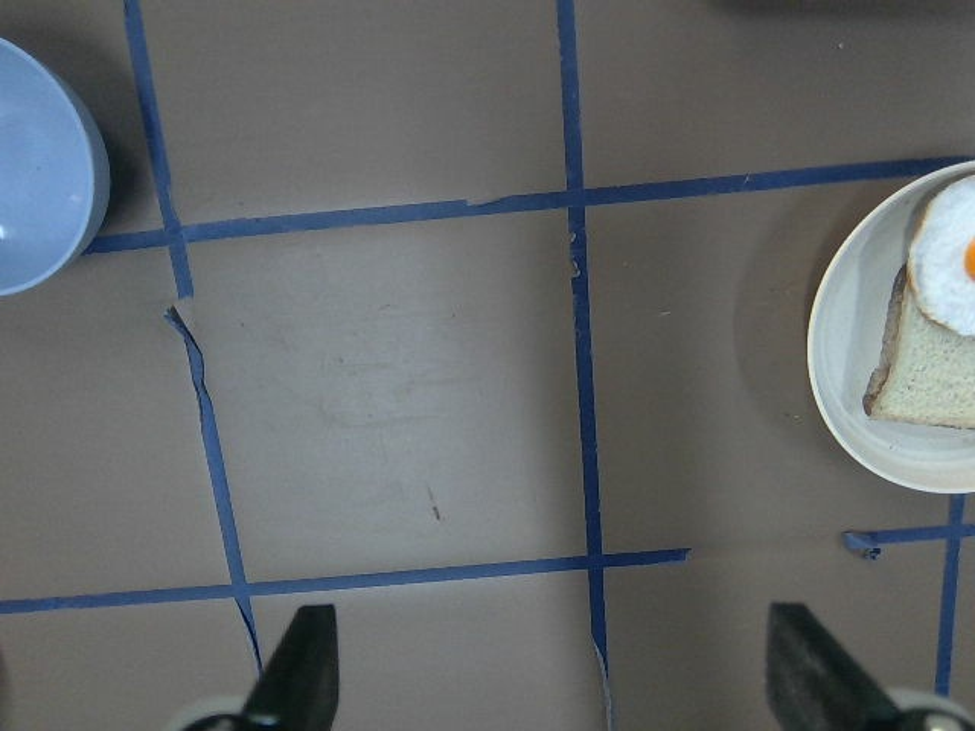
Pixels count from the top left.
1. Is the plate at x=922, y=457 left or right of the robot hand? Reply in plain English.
Right!
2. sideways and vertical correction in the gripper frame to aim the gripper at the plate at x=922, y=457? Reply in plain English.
Go 25.7 cm to the right and 3.1 cm down.
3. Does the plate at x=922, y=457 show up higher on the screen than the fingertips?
Yes.
